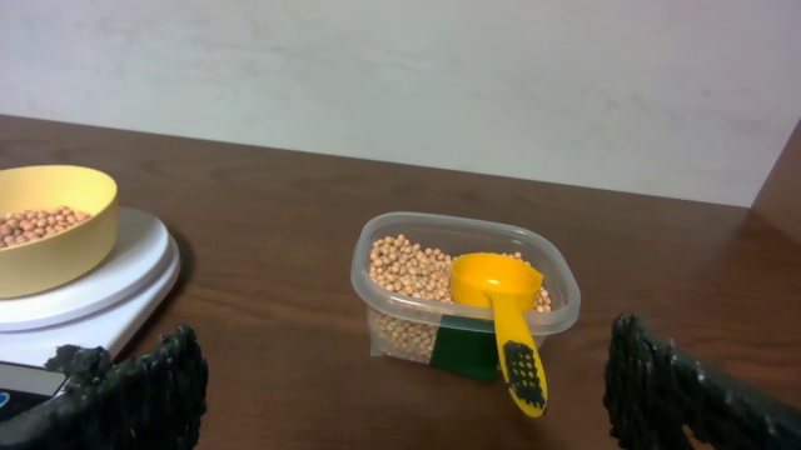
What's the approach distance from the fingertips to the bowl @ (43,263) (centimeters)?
It's 14.0 cm.
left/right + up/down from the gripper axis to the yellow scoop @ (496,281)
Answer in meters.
Move the gripper 0.071 m to the right and 0.091 m down.
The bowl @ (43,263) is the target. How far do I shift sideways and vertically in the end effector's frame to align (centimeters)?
To line the gripper up with the bowl @ (43,263) in its own frame, it should move 21.7 cm to the left and 5.3 cm down.
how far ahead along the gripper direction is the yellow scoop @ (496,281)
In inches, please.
7.1 in forward.
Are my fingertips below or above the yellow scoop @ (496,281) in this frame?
In the frame, the fingertips are below the yellow scoop @ (496,281).
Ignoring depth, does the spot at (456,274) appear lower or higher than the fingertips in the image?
In the image, the spot at (456,274) appears higher than the fingertips.
